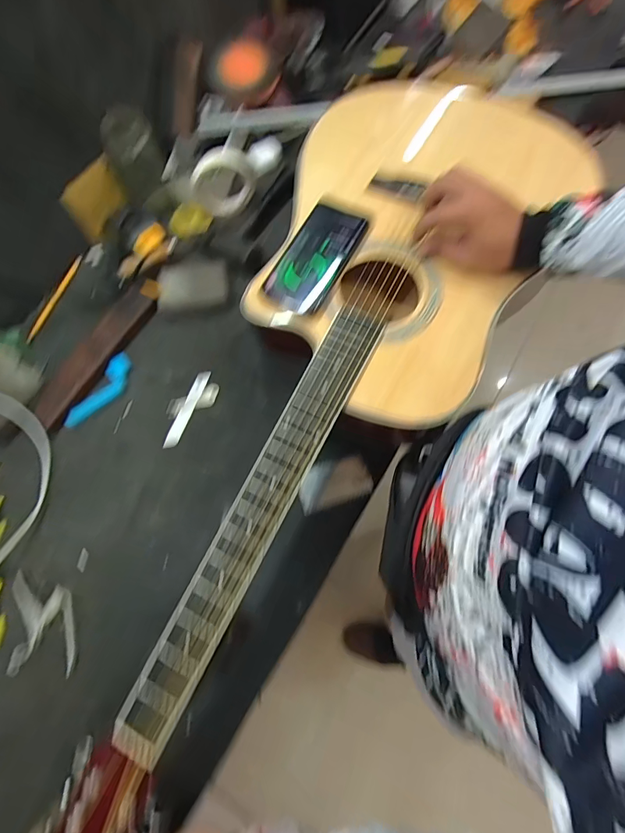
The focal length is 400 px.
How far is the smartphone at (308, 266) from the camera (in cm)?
48.1
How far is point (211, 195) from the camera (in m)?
0.61
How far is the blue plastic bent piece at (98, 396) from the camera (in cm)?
55.5
